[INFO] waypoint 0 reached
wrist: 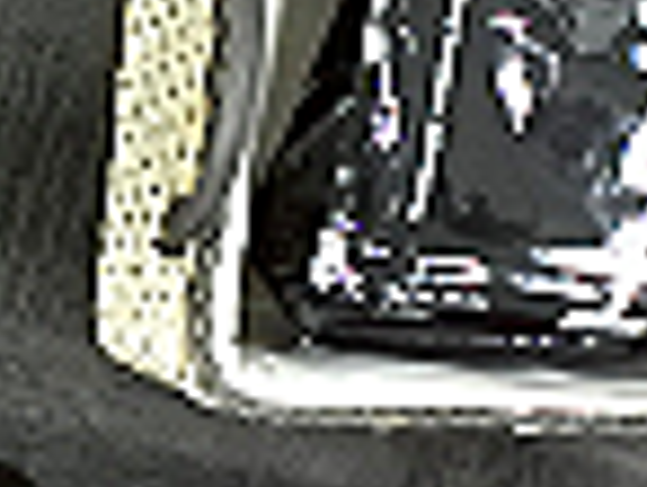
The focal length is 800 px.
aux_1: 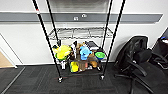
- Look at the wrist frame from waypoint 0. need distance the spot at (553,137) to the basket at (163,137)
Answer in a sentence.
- The distance is about 0.207 meters.
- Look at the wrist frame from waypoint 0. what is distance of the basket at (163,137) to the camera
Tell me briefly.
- Somewhere near 0.393 meters.
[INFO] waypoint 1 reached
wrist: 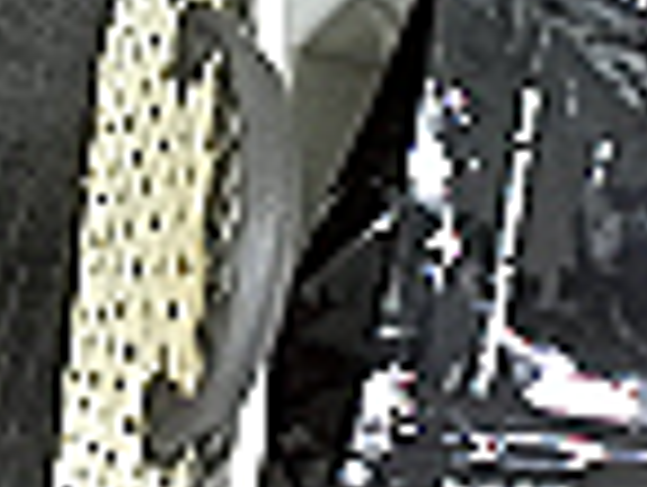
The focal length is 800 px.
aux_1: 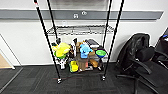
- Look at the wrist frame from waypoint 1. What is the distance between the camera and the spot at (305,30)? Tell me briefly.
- Maybe 0.396 meters.
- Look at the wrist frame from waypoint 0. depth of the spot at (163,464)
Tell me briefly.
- 0.493 meters, roughly.
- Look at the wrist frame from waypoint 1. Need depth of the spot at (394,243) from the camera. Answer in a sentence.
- It's roughly 0.296 meters from the lens.
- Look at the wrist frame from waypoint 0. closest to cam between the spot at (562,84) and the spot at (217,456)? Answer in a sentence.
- The spot at (562,84) is closest.
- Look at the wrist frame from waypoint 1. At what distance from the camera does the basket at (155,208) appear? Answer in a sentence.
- It's roughly 0.297 meters from the lens.
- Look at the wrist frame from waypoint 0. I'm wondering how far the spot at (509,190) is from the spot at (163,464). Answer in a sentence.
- My estimate is 0.264 meters.
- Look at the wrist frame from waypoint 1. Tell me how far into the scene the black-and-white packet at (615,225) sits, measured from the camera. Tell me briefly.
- About 0.337 meters.
